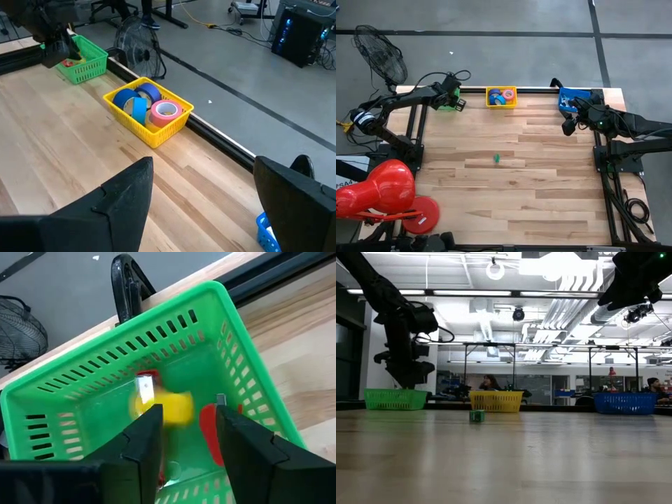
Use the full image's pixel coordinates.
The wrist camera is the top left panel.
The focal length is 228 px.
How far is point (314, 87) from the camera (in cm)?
229.6
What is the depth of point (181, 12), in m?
3.591
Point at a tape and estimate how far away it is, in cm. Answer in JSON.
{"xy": [143, 102], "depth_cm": 43.6}
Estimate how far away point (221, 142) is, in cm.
44.5
